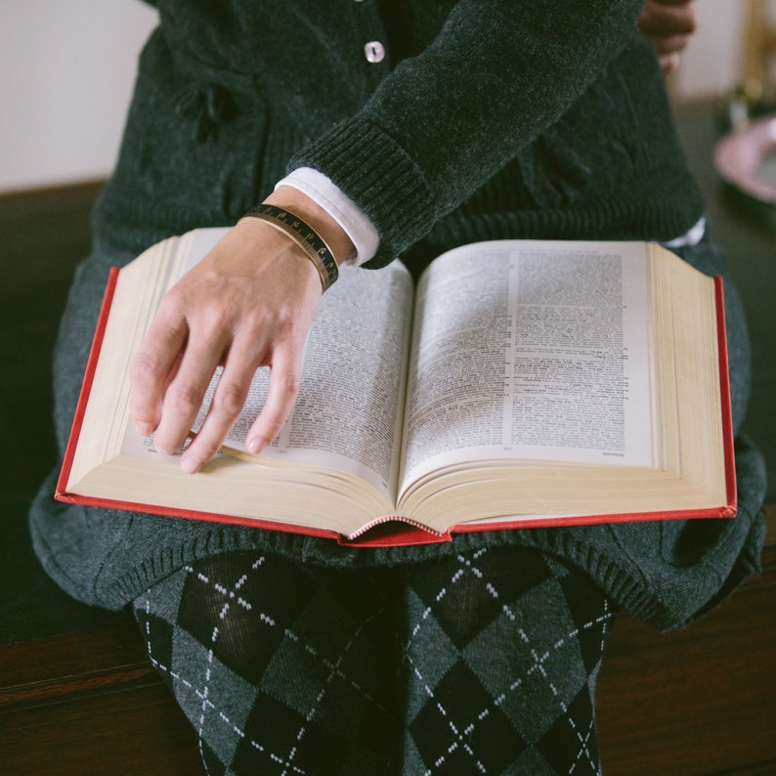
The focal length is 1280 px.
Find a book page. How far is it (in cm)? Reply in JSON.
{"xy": [532, 357], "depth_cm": 77.0}
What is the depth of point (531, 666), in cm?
74.8
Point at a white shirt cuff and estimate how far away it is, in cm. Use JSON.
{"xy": [337, 210], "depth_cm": 74.9}
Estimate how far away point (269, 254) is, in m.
0.732
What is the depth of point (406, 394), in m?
0.800
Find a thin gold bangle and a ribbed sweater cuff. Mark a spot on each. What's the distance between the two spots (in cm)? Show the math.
Thin gold bangle: at (301, 239), depth ≈ 73.8 cm
Ribbed sweater cuff: at (374, 181), depth ≈ 74.1 cm
Offset in the image plane ≈ 5.5 cm
Depth offset = 74.1 - 73.8 = 0.3 cm
Straight-line distance = sqrt(offset in the image plane^2 + depth offset^2) = sqrt(5.5^2 + 0.3^2) = 5.5 cm
